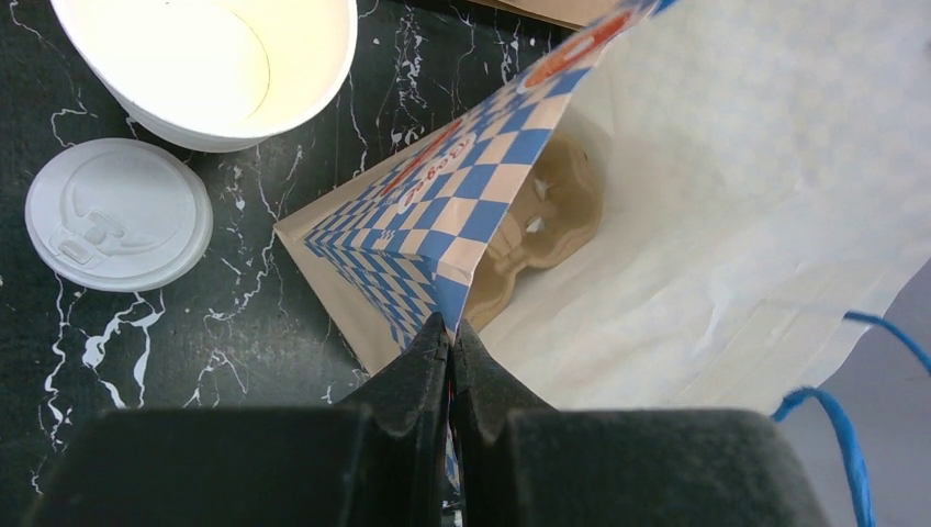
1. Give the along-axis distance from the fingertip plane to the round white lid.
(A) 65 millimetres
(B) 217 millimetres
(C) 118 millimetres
C
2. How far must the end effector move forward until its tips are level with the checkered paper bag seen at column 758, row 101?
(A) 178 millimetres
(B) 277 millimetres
A
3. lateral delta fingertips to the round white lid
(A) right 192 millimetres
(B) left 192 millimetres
B
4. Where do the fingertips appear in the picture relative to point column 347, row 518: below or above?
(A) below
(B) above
B
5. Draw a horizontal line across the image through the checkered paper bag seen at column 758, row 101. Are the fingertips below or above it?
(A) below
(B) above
A
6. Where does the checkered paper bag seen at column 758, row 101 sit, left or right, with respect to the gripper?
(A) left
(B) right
B
